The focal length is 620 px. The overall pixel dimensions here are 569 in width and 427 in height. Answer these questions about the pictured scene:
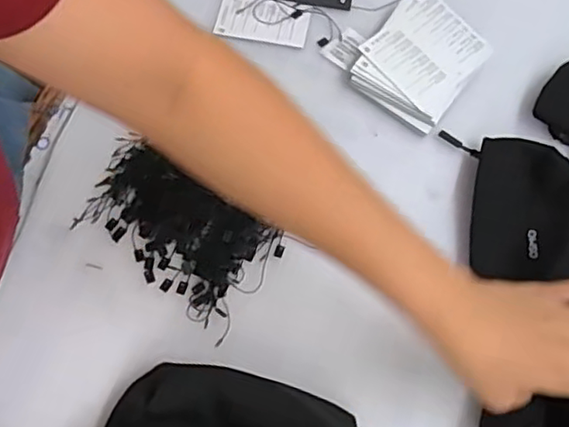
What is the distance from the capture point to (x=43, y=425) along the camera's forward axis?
515 mm

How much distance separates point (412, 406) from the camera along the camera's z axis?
1.566 feet

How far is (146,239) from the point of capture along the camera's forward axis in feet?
1.79

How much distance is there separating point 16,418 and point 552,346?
400 millimetres

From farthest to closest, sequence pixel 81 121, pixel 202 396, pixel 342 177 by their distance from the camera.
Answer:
pixel 81 121 > pixel 202 396 > pixel 342 177

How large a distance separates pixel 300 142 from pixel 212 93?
5.6 centimetres

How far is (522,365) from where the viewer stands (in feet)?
1.25

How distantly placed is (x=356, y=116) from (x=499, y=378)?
283mm

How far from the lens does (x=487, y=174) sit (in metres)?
0.55

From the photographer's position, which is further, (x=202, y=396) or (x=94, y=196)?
(x=94, y=196)

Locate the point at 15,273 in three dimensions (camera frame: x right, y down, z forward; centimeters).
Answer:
(-21.8, 4.7, 55.3)

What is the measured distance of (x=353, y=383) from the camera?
49.5cm

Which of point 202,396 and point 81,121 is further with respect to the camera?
point 81,121

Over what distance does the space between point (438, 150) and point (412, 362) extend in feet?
0.64

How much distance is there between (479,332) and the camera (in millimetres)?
382

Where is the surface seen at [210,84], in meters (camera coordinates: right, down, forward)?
(-0.038, -0.068, 0.325)

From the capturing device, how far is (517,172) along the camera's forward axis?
1.752 ft

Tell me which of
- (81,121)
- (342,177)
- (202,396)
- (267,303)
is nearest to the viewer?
(342,177)

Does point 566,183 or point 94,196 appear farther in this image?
point 94,196

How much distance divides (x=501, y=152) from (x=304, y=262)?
0.675 feet

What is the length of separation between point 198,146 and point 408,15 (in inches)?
13.23

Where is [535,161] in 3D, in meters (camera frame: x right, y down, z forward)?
(0.224, -0.046, 0.527)

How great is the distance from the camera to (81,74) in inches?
12.22
